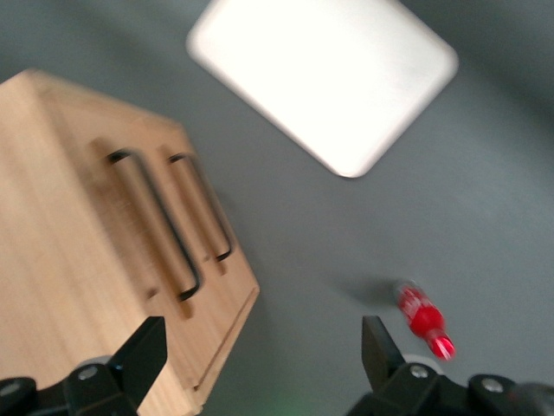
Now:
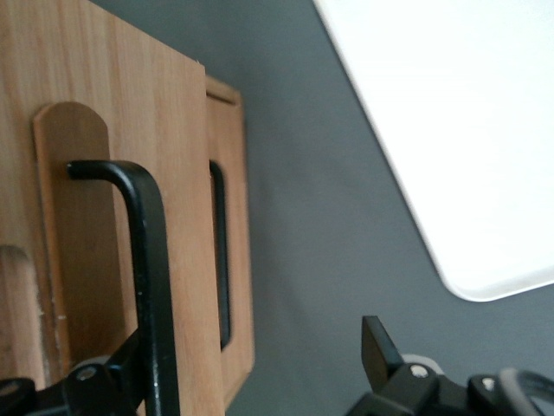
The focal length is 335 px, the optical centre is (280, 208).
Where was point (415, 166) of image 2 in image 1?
[299, 121]
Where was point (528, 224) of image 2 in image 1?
[368, 127]
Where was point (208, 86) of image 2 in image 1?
[164, 118]
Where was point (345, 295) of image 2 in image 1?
[294, 213]
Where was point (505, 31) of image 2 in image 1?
[311, 35]
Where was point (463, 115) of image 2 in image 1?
[311, 84]
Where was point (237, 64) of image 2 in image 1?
[173, 104]
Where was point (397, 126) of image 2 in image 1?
[280, 103]
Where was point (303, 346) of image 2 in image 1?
[284, 259]
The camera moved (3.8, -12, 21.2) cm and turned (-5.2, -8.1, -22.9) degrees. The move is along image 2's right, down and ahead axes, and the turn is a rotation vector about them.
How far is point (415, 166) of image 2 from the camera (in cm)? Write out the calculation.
Same point in image 1: (299, 121)
Lens distortion: small
Corrected for the turn = (299, 121) rotated by (5.2, 8.1, 22.9) degrees = (388, 111)
Shift in y = 111 - 166 = -55 px
Pixels from centre = 111 - 208 = -97 px
Depth = (focal length * move down - pixels from centre * move ahead) / shift = (335 * (-12) - (-97) * 21.2) / (-55) = (-4020 - (-2056.4)) / (-55) = -1963.6 / (-55) = 35.7 cm
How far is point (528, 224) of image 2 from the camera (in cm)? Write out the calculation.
Same point in image 1: (368, 127)
Lens distortion: small
Corrected for the turn = (368, 127) rotated by (5.2, 8.1, 22.9) degrees = (456, 143)
Shift in y = 143 - 224 = -81 px
Pixels from centre = 143 - 208 = -65 px
Depth = (focal length * move down - pixels from centre * move ahead) / shift = (335 * (-12) - (-65) * 21.2) / (-81) = (-4020 - (-1378)) / (-81) = -2642 / (-81) = 32.6 cm
